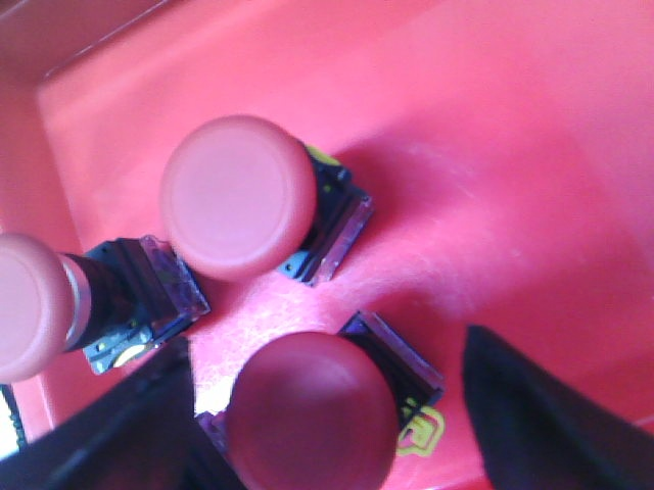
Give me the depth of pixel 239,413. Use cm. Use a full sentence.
From the viewpoint of this photo, pixel 239,413 is 10.8 cm away.

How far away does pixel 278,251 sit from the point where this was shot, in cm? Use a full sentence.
The depth of pixel 278,251 is 11.3 cm.

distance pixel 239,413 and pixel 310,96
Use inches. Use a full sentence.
Pixel 310,96 lies at a distance from pixel 239,413 of about 5.0 in.

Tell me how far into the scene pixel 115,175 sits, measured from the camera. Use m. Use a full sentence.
Pixel 115,175 is at a depth of 0.214 m.

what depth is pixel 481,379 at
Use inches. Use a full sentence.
Measured from the camera, pixel 481,379 is 4.5 in away.

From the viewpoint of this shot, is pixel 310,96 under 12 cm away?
no

